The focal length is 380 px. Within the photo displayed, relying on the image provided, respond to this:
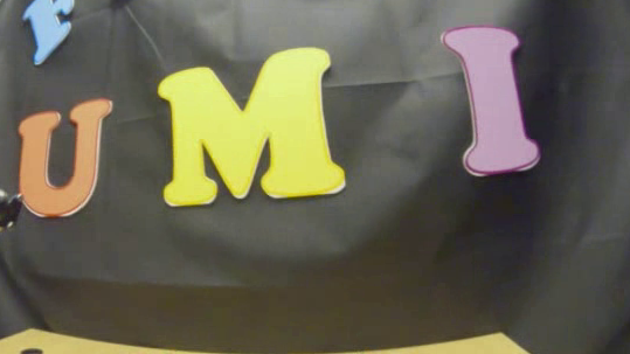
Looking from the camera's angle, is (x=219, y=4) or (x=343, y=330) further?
(x=219, y=4)

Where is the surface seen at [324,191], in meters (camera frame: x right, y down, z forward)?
(0.017, 0.027, 0.654)

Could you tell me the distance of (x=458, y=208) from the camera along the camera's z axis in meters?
0.61

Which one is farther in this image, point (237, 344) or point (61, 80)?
point (61, 80)

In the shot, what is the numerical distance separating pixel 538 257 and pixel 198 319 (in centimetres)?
66.3

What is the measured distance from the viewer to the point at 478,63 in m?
0.61

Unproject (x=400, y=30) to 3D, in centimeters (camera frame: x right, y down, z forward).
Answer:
(16.9, -31.7, 66.2)

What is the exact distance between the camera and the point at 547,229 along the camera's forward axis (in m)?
0.58

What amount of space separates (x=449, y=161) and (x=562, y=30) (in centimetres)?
41.2

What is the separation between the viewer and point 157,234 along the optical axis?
68.4 centimetres

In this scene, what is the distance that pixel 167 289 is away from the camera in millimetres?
665

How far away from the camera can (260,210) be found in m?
0.67

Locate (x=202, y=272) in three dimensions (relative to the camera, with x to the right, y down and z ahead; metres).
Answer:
(-0.209, 0.205, 0.664)

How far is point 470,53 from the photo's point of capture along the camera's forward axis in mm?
612

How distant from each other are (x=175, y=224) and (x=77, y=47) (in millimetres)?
624

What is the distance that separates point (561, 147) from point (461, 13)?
340 mm

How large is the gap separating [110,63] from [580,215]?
1.07 m

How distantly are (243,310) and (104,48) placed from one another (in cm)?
77.0

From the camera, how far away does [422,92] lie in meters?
0.63

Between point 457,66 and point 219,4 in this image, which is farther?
point 219,4

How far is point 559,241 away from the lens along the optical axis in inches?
22.77
